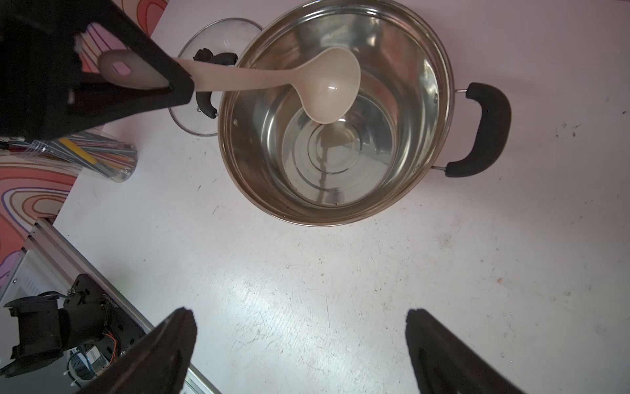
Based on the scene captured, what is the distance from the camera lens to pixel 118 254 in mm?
441

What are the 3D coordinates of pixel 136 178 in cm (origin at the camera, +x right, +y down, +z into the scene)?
(-35.3, -3.6, 46.5)

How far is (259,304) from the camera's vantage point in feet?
1.141

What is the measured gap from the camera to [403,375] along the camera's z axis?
0.919 ft

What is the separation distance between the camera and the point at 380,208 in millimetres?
213

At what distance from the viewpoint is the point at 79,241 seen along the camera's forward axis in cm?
47.5

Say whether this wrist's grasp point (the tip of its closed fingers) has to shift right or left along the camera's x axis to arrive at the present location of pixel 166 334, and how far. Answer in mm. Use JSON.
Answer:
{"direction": "left", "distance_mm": 49}

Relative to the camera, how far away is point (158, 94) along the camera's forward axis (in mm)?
136

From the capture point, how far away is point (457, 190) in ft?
0.985

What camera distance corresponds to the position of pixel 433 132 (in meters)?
0.222

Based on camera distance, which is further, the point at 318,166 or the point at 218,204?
the point at 218,204

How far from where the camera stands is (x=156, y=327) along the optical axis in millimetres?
80

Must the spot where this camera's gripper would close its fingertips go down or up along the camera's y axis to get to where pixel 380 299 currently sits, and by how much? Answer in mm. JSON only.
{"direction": "down", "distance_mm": 82}

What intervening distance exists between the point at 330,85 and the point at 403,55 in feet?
0.310

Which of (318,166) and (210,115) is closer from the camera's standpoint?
(210,115)

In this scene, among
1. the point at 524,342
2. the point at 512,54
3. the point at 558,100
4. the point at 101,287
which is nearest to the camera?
the point at 524,342

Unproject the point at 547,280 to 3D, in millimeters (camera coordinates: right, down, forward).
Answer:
(287, 92, 259)

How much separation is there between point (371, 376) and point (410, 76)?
35.8cm

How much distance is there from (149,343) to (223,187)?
34.9 centimetres

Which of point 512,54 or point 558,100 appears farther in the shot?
point 512,54

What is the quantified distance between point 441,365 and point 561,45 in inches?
17.69

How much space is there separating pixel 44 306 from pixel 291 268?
383mm

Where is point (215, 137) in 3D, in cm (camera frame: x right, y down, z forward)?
(-17.1, -10.7, 42.8)

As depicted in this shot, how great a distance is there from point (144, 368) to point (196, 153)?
422mm

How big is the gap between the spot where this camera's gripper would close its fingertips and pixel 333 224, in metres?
0.130

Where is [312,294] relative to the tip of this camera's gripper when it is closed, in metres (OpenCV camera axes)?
(0.012, 0.085, 0.234)

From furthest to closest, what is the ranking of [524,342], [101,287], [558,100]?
1. [101,287]
2. [558,100]
3. [524,342]
